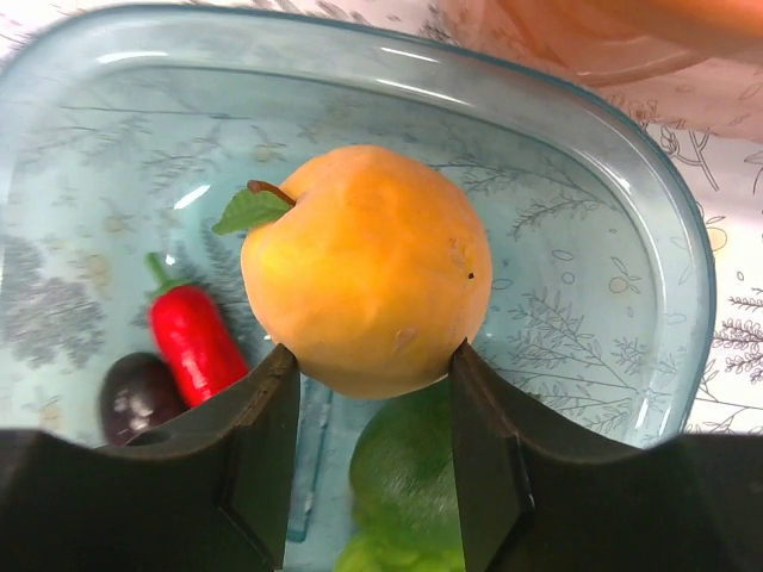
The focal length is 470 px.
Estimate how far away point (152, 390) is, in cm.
21.5
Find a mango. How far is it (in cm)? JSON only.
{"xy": [370, 279], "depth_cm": 11.4}
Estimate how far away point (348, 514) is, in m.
0.26
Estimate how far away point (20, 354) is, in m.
0.26
